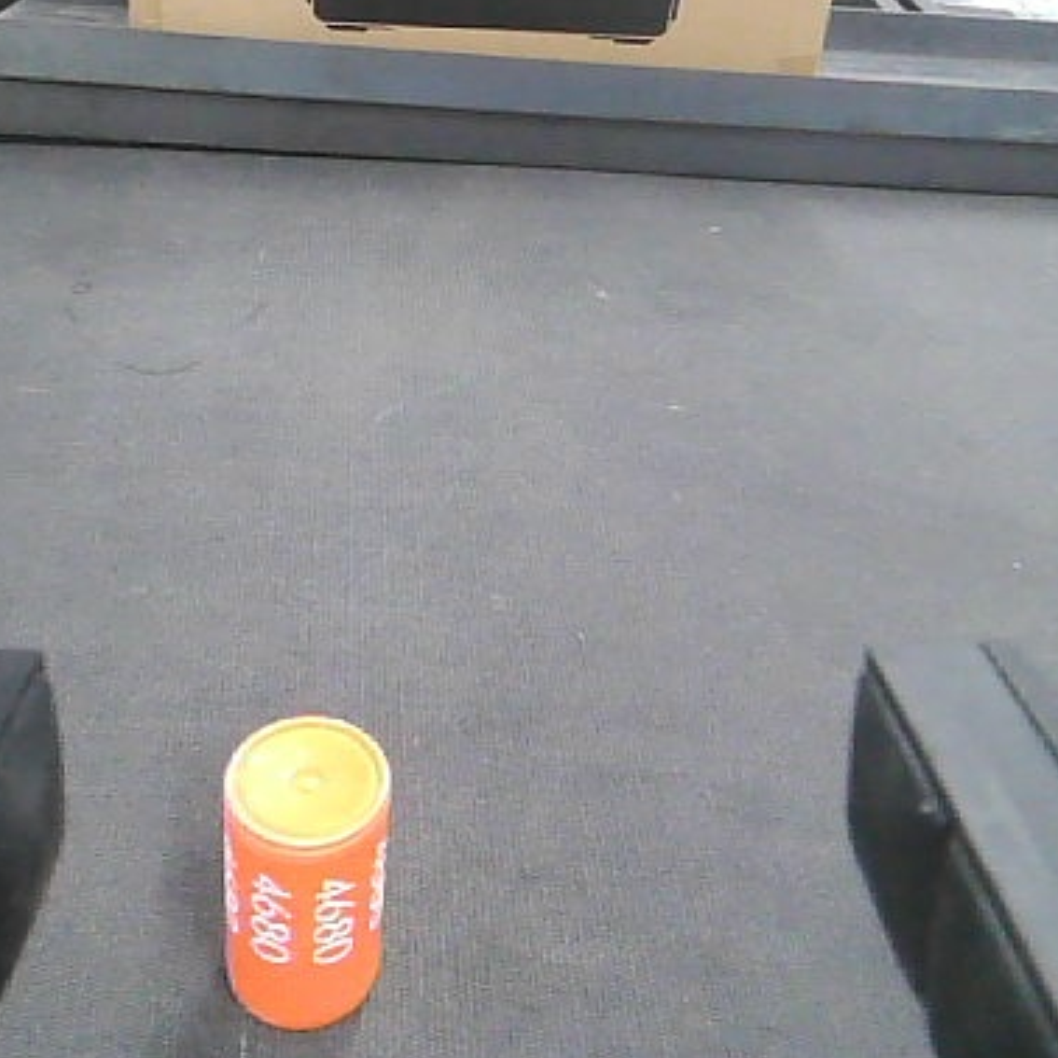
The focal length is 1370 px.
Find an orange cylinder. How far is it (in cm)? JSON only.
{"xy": [303, 796], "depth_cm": 36.9}
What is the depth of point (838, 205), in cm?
90.2
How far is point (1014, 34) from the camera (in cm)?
112.7
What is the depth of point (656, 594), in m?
0.564
